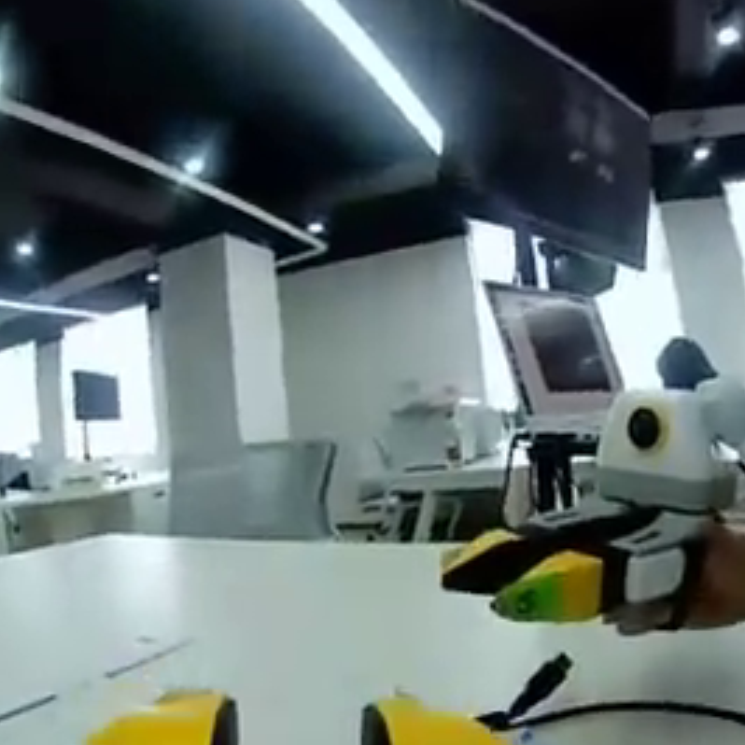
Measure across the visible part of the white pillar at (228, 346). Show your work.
Physical size ≈ 91.4 cm
Edge pixels: (163, 352), (280, 343)
Size in pixels = √((280 - 163)² + (352 - 343)²) = 117 px
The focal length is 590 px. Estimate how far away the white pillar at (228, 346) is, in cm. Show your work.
Distance from the camera = focal length × physical size / size in pixels = 590 × 91.4 / 117 = 460.9 cm
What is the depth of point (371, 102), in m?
3.062
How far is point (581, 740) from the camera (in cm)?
25.8
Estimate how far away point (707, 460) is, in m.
0.241
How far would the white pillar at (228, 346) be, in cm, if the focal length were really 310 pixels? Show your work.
Distance from the camera = focal length × physical size / size in pixels = 310 × 91.4 / 117 = 242.2 cm
